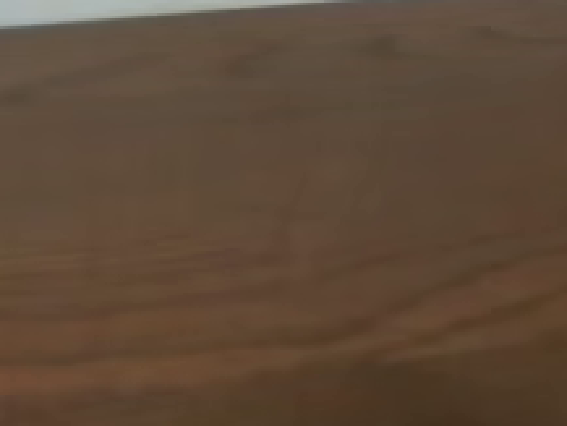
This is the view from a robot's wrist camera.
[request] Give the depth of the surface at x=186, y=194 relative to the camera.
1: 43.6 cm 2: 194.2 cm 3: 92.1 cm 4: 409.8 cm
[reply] 1
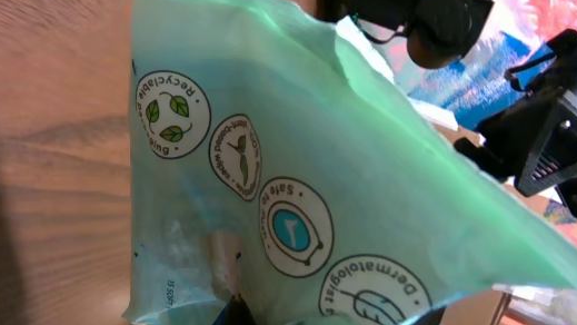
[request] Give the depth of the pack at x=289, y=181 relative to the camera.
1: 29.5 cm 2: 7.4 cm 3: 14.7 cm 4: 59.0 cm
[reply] 2
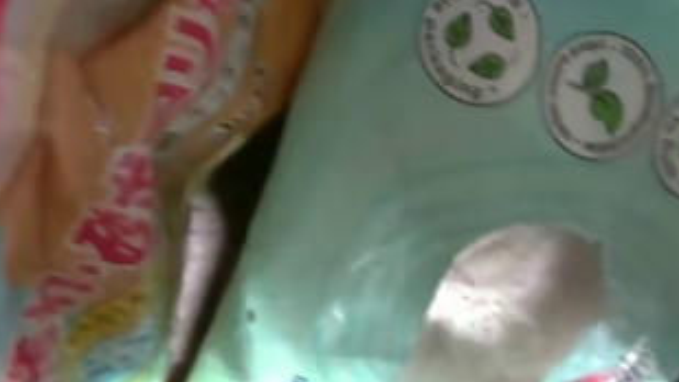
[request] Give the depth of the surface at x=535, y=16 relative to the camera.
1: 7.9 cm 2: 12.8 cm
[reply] 1
